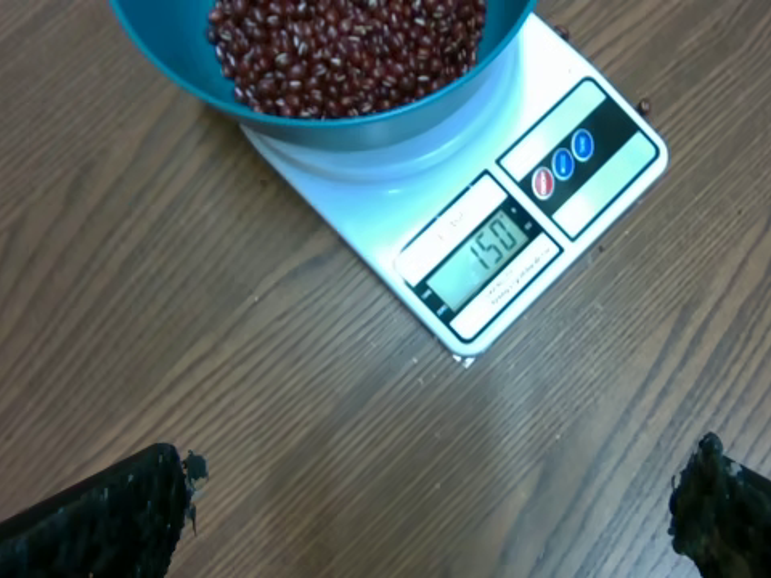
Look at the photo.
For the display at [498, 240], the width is 2.0 centimeters.
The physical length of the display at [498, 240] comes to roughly 5.1 centimeters.
